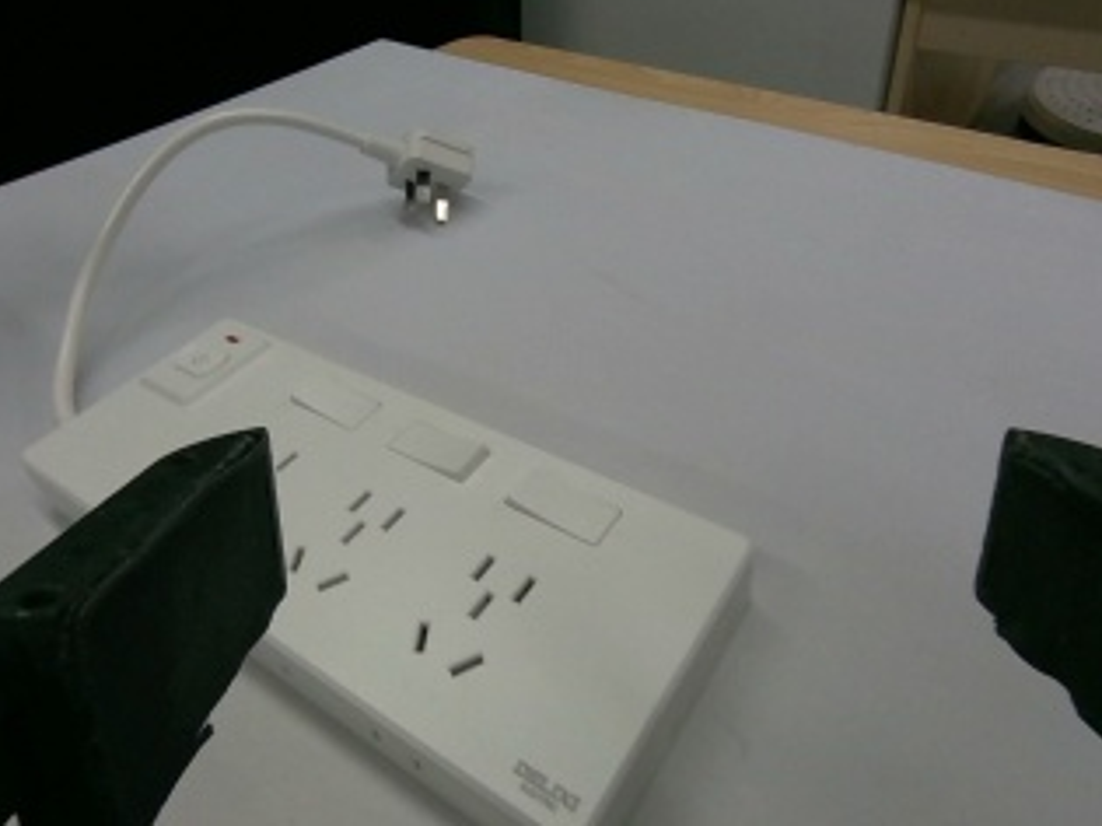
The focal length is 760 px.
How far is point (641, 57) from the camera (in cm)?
154.3
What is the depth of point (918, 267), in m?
0.313
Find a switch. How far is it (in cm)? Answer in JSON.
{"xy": [557, 502], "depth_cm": 20.5}
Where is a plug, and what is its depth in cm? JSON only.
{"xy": [428, 162], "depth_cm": 36.1}
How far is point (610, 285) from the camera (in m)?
0.323
